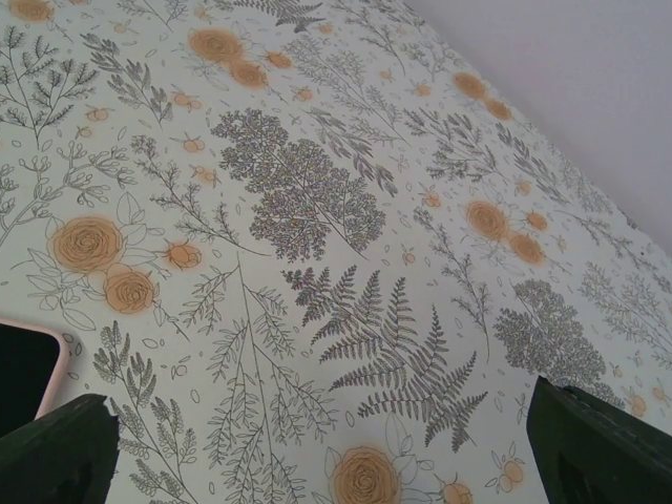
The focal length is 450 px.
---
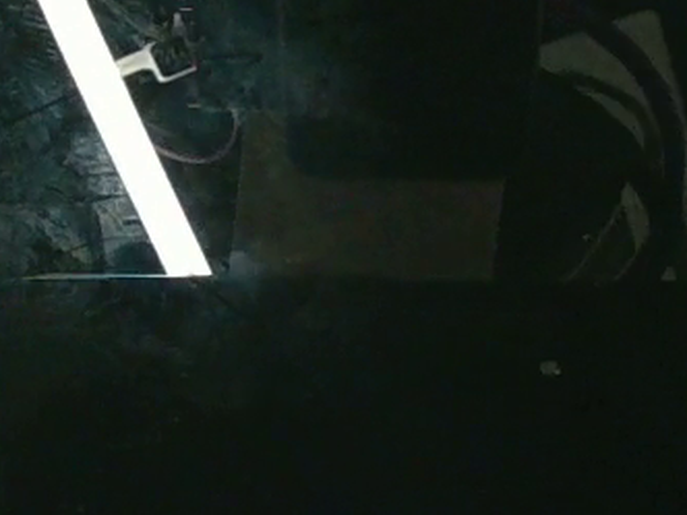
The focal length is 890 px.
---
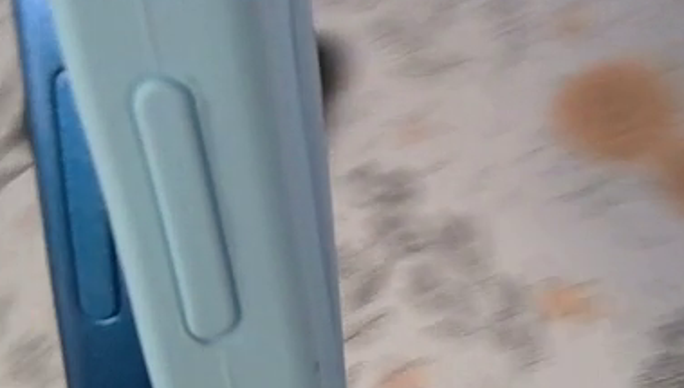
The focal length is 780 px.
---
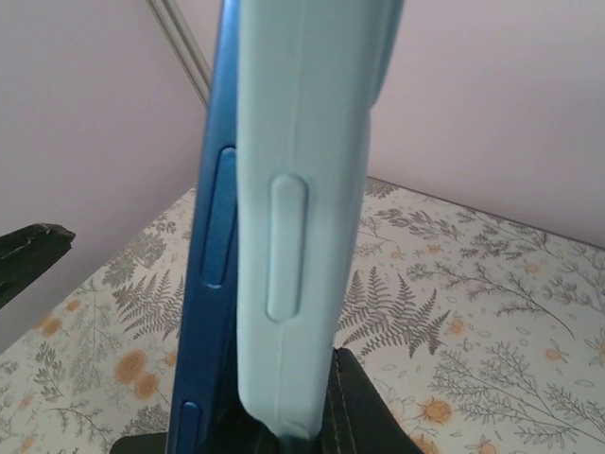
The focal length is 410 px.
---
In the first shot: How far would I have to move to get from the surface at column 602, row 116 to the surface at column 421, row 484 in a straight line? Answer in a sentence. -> The vector from the surface at column 602, row 116 to the surface at column 421, row 484 has a length of 38.5 cm.
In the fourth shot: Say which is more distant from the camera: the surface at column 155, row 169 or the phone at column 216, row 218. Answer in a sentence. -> Between the surface at column 155, row 169 and the phone at column 216, row 218, the object deeper in the scene is the surface at column 155, row 169.
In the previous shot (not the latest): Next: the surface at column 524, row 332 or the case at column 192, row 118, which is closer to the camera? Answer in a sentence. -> Looking at the surface at column 524, row 332 and the case at column 192, row 118, the camera sits closer to the case at column 192, row 118.
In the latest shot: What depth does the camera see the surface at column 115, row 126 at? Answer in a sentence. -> The distance from the camera to the surface at column 115, row 126 is 62.2 cm.
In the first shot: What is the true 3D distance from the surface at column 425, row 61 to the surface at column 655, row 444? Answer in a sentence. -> The direct distance between the surface at column 425, row 61 and the surface at column 655, row 444 works out to 47.9 cm.
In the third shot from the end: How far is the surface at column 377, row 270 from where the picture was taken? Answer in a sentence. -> From where the picture was taken, the surface at column 377, row 270 is about 7.7 cm away.
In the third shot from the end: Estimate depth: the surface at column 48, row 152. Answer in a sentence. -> The depth of the surface at column 48, row 152 is 7.5 cm.
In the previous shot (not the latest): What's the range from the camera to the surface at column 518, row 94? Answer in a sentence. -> The camera sees the surface at column 518, row 94 at a depth of 30.9 cm.
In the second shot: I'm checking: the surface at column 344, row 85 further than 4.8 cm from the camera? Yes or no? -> yes
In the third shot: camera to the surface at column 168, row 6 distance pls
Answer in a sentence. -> Looking through the camera, the surface at column 168, row 6 is about 4.3 cm away.
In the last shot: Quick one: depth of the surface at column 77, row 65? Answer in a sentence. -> The scene depth at the surface at column 77, row 65 is 56.0 cm.
